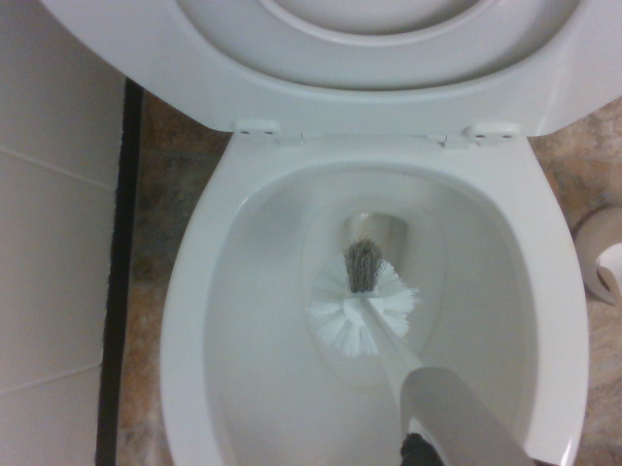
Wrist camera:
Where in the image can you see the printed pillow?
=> not in frame
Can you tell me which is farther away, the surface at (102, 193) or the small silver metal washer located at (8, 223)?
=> not in view
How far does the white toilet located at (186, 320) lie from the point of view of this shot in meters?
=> 0.512m
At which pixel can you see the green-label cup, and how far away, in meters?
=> not in the image
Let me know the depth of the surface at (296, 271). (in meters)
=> 0.674m
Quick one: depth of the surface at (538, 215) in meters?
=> 0.496m
